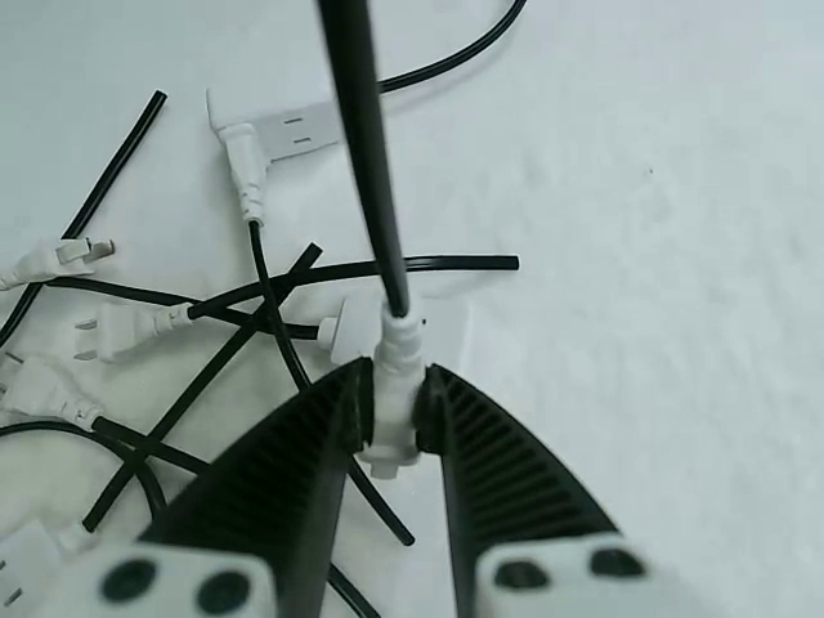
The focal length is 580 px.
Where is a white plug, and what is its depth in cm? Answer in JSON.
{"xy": [121, 328], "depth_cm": 22.6}
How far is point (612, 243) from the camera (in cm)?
20.7
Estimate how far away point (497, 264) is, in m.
0.21
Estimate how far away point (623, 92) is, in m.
0.22
